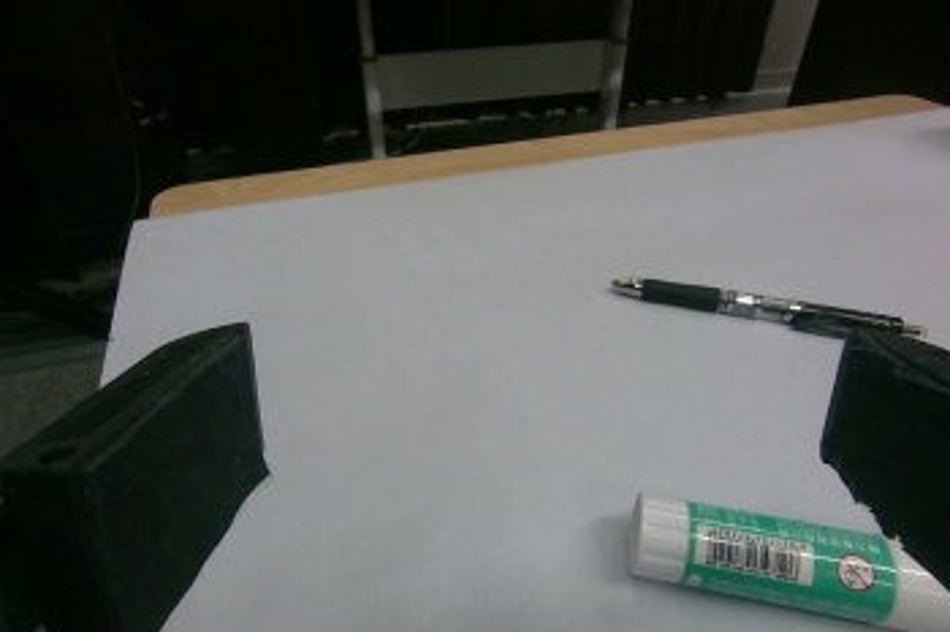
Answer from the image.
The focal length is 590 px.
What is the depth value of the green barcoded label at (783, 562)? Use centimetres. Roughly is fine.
17
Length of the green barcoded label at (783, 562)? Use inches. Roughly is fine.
2
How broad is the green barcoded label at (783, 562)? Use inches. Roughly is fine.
1
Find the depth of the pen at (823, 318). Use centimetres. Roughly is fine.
29
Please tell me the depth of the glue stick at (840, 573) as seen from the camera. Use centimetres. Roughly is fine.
17
